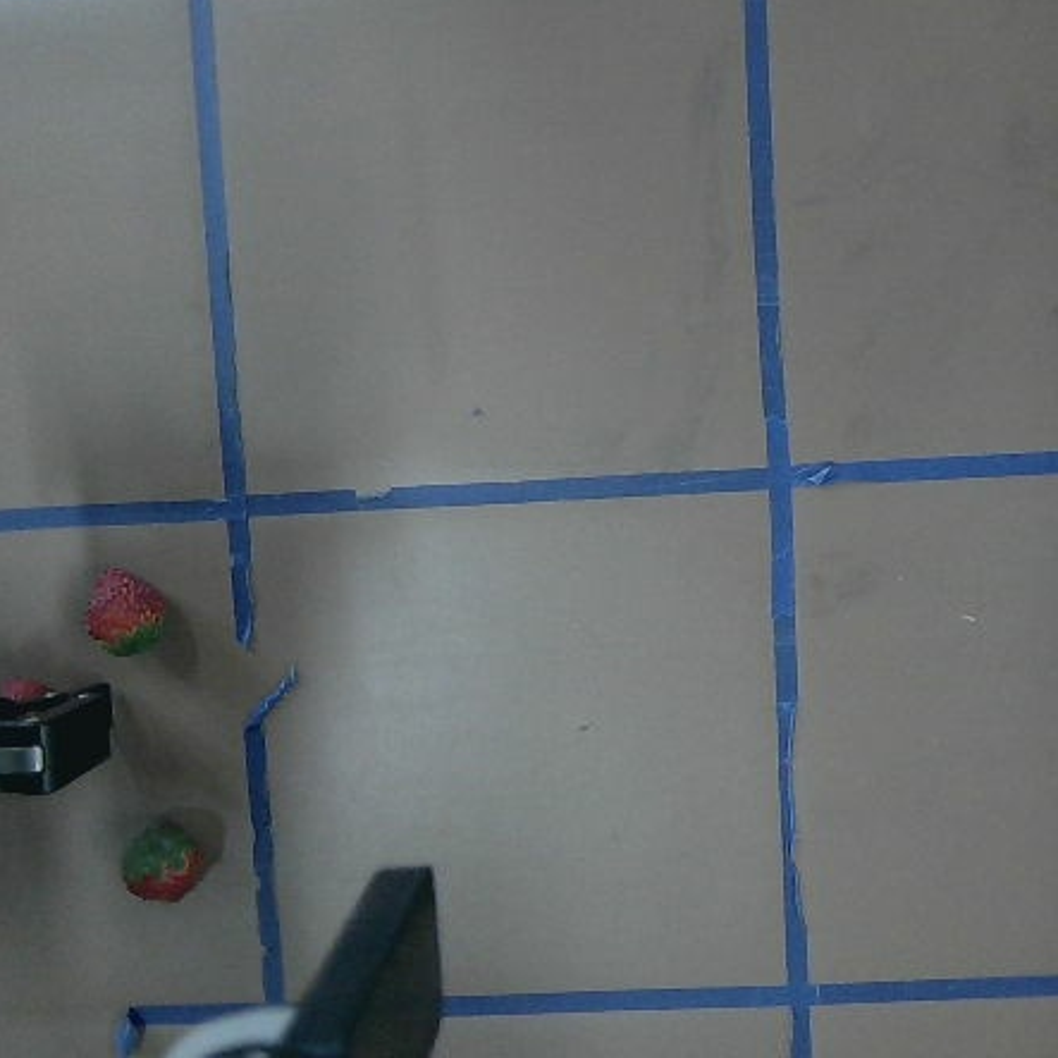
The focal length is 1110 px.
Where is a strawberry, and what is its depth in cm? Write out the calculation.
Location: (125, 617)
Opposite edges: (90, 598), (161, 633)
Size in pixels = sqrt((161 - 90)^2 + (633 - 598)^2) = 79 px
Physical size ≈ 3.3 cm
Distance = focal length * physical size / size in pixels = 1110 * 3.3 / 79 = 46.4 cm
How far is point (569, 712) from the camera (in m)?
0.502
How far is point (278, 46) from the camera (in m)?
0.482
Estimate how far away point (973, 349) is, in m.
0.483
